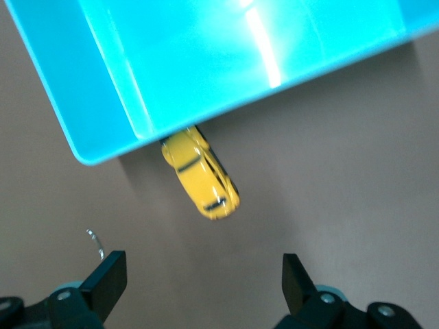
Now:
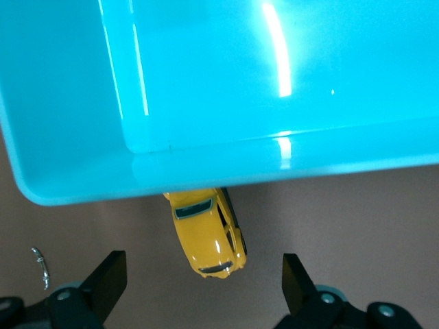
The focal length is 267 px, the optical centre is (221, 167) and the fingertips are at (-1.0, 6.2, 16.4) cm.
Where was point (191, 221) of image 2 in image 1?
[189, 172]
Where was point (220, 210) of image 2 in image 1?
[208, 161]
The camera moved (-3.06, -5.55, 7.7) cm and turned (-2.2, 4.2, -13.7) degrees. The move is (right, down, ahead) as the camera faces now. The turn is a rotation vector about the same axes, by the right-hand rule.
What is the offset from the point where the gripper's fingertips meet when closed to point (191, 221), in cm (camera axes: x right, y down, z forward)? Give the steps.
Match in image 1: (189, 172)
Lens distortion: small
With the camera's turn undone = (189, 172) rotated by (2.2, -4.2, 13.7) degrees = (170, 152)
Parallax in y = 152 − 221 = -69 px
Pixels from centre = 152 − 167 = -15 px
Depth = (focal length × move down − pixels from centre × move ahead) ÷ parallax = (267 × (-5.55) − (-15) × 7.7) ÷ (-69) = (-1481.85 − (-115.5)) ÷ (-69) = -1366.35 ÷ (-69) = 19.8 cm
Right of the camera = (x − centre x) × depth ÷ focal length = (191 − 221) × 19.8 ÷ 267 = -2.2 cm
Down from the camera = (y − centre y) × depth ÷ focal length = (221 − 167) × 19.8 ÷ 267 = 4.0 cm
From the fingertips = (right, down, depth) − fingertips = (-2.2, 4.0, 19.8) − (-1.0, 6.2, 16.4) = (-1.2, -2.2, 3.4) cm
Between the fingers? no
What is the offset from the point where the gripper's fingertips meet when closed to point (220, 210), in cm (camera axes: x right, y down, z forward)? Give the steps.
Match in image 1: (208, 161)
Lens distortion: small
With the camera's turn undone = (208, 161) rotated by (2.2, -4.2, 13.7) degrees = (191, 145)
Parallax in y = 145 − 210 = -65 px
Pixels from centre = 145 − 167 = -22 px
Depth = (focal length × move down − pixels from centre × move ahead) ÷ parallax = (267 × (-5.55) − (-22) × 7.7) ÷ (-65) = (-1481.85 − (-169.4)) ÷ (-65) = -1312.45 ÷ (-65) = 20.2 cm
Right of the camera = (x − centre x) × depth ÷ focal length = (220 − 221) × 20.2 ÷ 267 = -0.1 cm
Down from the camera = (y − centre y) × depth ÷ focal length = (210 − 167) × 20.2 ÷ 267 = 3.3 cm
From the fingertips = (right, down, depth) − fingertips = (-0.1, 3.3, 20.2) − (-1.0, 6.2, 16.4) = (0.9, -2.9, 3.8) cm
Between the fingers? no
